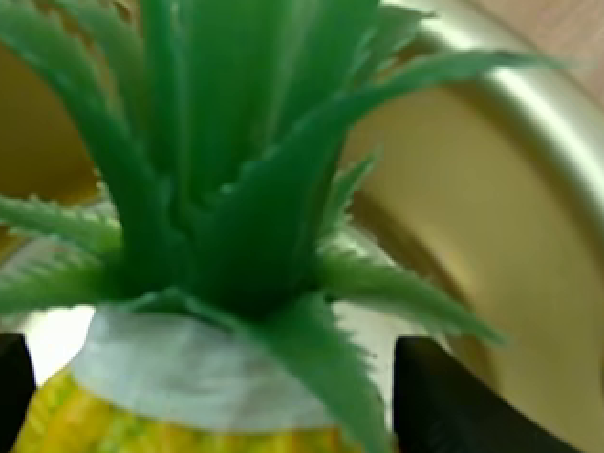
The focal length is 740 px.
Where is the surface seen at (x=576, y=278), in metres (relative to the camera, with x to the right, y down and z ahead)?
(0.043, 0.008, 0.118)

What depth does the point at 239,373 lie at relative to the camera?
8.4 centimetres

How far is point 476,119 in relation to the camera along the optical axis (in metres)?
0.123

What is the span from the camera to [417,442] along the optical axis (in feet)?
0.328

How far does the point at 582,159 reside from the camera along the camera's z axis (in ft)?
0.364

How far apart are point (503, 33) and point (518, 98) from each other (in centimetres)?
1.1

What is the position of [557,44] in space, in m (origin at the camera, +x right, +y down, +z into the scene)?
(0.072, -0.052, 0.207)

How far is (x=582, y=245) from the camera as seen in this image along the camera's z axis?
11.4 centimetres

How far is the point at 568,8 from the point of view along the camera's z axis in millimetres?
212

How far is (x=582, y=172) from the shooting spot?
111 mm

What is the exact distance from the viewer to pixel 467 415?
0.089m

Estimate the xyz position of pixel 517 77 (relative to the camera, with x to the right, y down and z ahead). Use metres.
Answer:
(0.034, -0.024, 0.115)

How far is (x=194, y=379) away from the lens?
0.084 meters
